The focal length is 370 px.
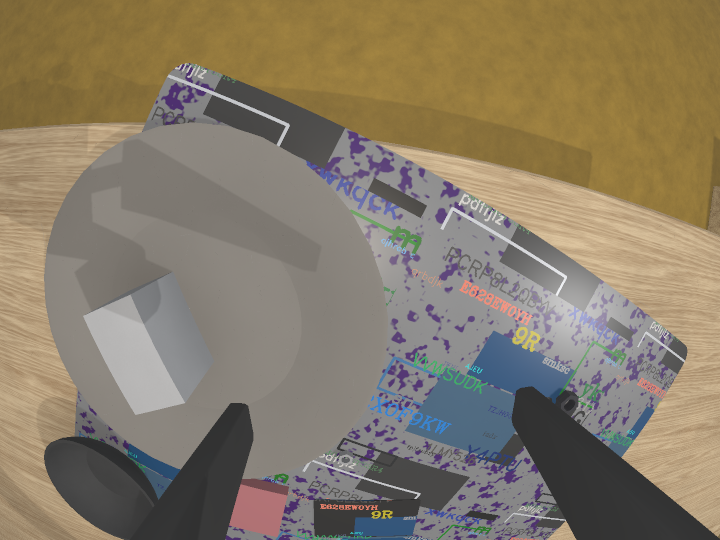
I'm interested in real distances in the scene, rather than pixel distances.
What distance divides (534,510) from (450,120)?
0.840 meters

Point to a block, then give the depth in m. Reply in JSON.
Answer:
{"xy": [151, 344], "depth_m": 0.162}

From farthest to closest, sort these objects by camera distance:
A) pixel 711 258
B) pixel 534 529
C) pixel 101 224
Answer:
pixel 534 529 → pixel 711 258 → pixel 101 224

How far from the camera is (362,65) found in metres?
0.818

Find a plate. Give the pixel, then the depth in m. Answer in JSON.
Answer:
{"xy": [239, 284], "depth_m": 0.208}

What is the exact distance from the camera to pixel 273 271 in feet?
0.680

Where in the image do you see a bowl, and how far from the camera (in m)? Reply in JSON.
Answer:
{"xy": [100, 484], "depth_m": 0.244}

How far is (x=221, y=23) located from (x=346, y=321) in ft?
3.114

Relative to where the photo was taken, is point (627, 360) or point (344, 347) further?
point (627, 360)

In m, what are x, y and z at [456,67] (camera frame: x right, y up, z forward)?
(0.246, 0.515, 0.824)

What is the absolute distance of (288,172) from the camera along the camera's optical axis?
180mm

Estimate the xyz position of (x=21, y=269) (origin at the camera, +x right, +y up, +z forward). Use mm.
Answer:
(-267, 0, 206)

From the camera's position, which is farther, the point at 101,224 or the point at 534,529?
the point at 534,529

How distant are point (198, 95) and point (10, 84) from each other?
4.406 ft

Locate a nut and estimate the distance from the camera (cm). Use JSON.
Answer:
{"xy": [345, 460], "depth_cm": 24.1}

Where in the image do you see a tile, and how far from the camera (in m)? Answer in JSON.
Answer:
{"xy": [259, 506], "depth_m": 0.241}

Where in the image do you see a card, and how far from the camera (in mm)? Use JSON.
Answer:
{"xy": [365, 518], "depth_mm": 258}

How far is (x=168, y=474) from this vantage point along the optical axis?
0.245 metres

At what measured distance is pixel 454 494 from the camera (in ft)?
0.844

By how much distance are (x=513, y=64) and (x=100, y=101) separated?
114.9 cm

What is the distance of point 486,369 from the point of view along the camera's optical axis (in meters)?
0.231

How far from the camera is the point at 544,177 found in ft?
0.683

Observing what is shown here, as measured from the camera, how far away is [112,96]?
2.609 feet
